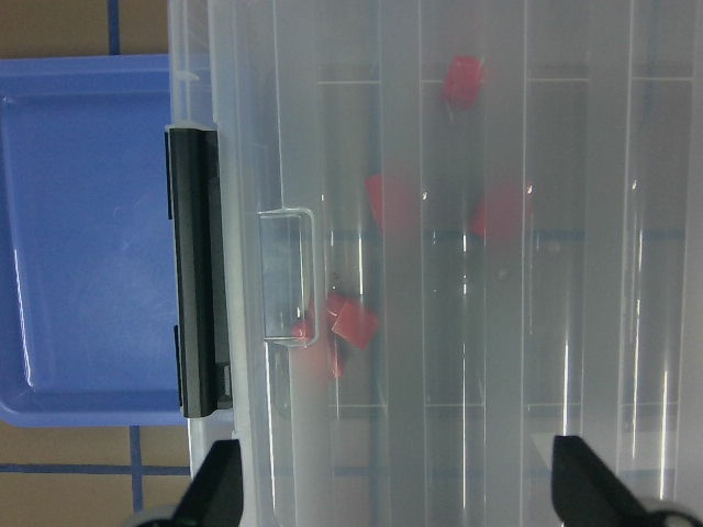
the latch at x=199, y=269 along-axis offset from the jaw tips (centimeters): 14.8
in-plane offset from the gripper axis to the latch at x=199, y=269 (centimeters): 10.6 to the left and 3.9 up
